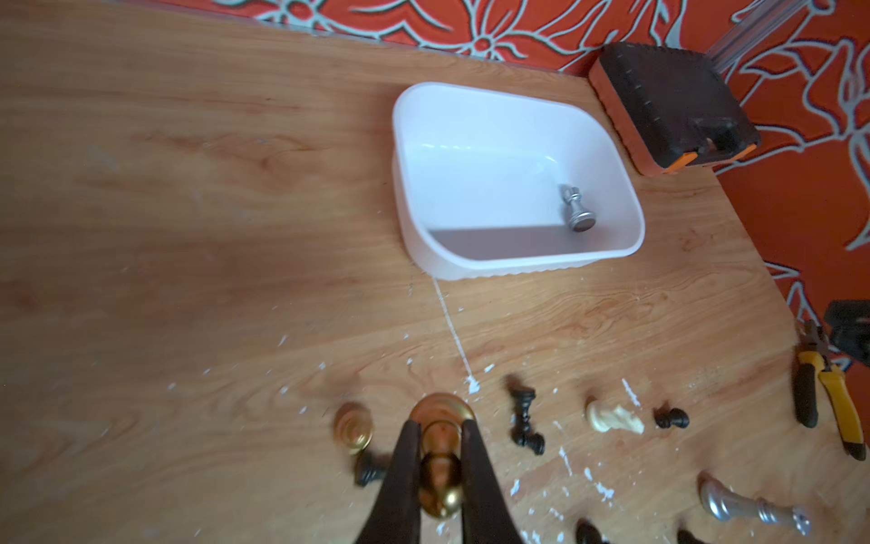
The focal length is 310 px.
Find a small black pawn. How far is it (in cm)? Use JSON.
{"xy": [675, 418], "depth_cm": 30.0}
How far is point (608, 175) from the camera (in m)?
0.329
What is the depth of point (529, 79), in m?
0.431
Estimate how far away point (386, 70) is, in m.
0.343
